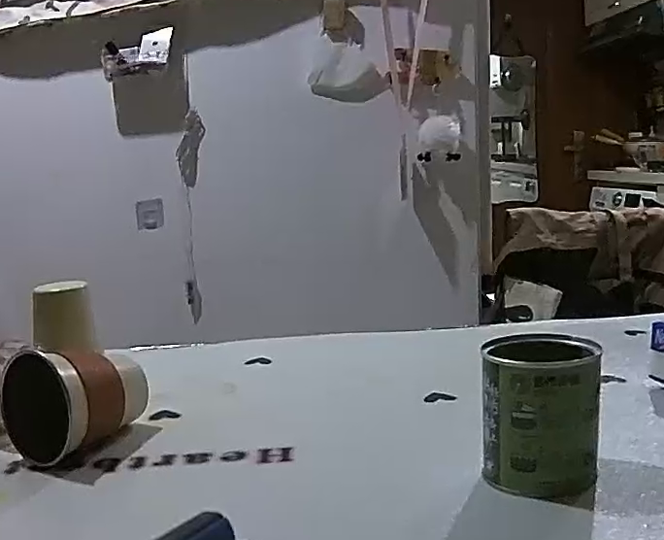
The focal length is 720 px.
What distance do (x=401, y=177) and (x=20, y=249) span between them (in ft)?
2.661

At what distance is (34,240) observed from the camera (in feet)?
4.703

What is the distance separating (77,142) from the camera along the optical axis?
1.416 metres

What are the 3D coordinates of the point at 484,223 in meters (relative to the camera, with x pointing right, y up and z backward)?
(0.313, 0.097, -1.472)

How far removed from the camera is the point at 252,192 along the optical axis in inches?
57.03

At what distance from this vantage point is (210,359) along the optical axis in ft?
2.572

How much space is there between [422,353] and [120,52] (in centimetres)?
96.5

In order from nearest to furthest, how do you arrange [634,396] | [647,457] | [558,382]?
1. [558,382]
2. [647,457]
3. [634,396]

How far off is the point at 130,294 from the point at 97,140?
0.322 meters

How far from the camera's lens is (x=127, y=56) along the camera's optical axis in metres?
1.367

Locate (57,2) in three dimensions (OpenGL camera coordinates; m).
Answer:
(-0.577, 0.544, -1.335)

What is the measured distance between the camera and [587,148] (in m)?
3.504

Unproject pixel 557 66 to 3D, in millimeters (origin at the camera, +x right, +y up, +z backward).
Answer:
(1135, 1080, -3539)

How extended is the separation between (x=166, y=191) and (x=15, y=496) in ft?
3.424

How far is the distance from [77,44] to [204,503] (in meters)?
1.219

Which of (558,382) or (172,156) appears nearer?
(558,382)

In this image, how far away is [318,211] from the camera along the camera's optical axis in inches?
57.32

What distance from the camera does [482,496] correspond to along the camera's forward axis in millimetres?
414

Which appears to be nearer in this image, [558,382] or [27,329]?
[558,382]

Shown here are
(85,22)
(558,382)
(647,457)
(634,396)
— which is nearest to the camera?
(558,382)

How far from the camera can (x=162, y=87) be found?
4.627ft

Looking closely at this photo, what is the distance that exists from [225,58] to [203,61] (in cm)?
4.5
